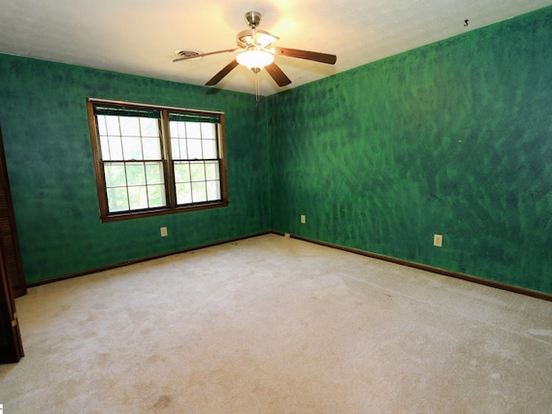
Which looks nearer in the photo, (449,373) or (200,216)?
(449,373)

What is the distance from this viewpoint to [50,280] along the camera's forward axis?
332 centimetres

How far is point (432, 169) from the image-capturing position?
308 cm

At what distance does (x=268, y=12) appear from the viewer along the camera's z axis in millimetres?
2231

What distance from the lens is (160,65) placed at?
3.38 m

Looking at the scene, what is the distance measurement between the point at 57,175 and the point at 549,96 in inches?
191

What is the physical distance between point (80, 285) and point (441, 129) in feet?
13.9

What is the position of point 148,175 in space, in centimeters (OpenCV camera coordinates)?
(-173, -44, 398)

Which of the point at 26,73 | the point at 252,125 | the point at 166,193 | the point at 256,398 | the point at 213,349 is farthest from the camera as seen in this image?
the point at 252,125

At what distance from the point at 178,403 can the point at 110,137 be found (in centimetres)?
325

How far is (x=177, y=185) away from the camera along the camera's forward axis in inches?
167

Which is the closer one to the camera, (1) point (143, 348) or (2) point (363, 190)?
(1) point (143, 348)

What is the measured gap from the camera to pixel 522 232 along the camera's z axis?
2.56 metres

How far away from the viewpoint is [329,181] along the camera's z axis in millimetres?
4222

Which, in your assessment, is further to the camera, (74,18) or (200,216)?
(200,216)

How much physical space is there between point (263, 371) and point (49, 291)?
8.71ft

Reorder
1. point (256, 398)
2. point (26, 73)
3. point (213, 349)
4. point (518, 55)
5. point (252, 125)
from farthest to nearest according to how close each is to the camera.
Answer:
1. point (252, 125)
2. point (26, 73)
3. point (518, 55)
4. point (213, 349)
5. point (256, 398)

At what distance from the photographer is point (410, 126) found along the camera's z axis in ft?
10.5

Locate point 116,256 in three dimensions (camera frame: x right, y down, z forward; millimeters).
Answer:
(-2046, 637, 3761)

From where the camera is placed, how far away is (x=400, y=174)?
3366mm

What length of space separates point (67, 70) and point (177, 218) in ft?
7.00

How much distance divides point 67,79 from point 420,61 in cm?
389

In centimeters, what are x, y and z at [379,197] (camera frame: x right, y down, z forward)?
(132, -12, 361)
